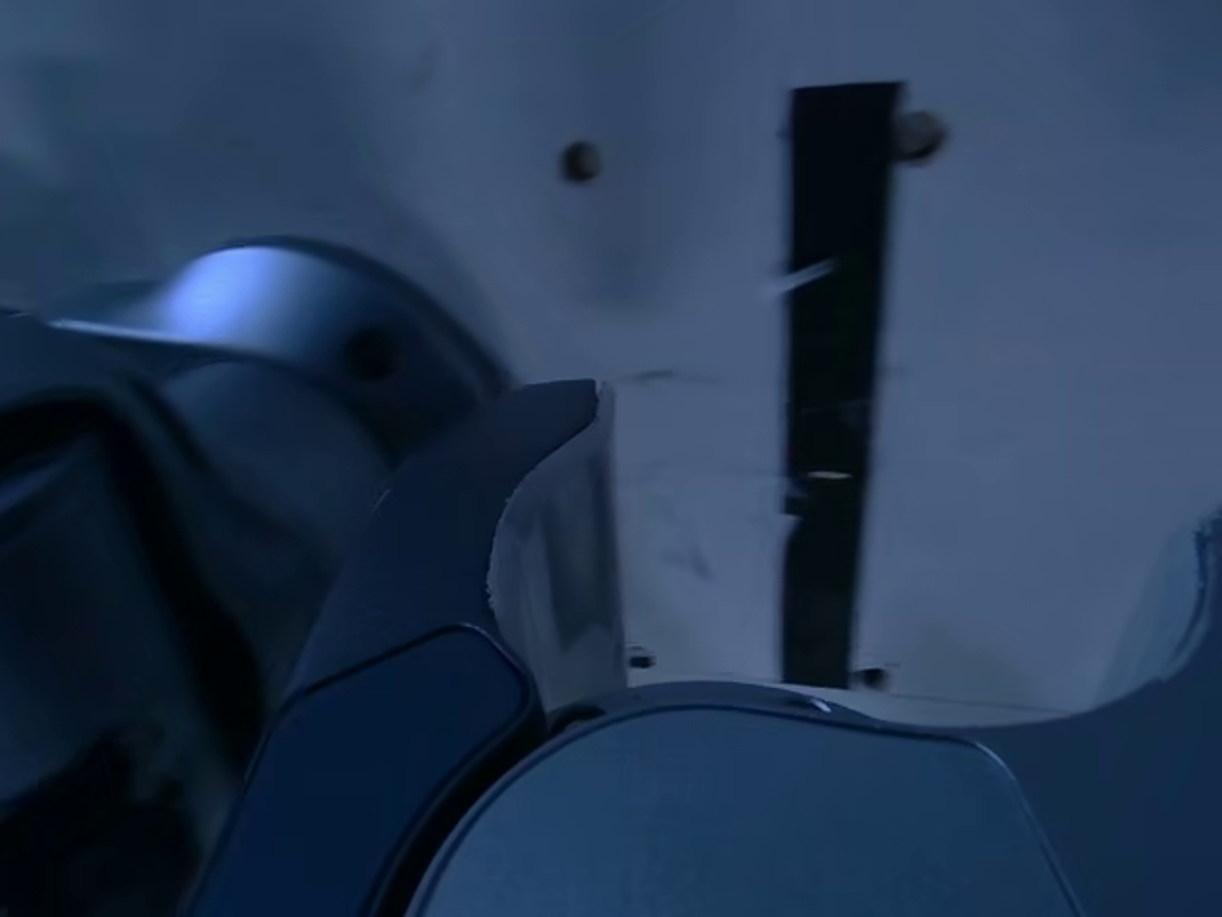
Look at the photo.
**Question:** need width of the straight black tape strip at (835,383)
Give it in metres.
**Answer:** 0.019 m

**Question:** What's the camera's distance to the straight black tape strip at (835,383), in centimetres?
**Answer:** 16.4 cm

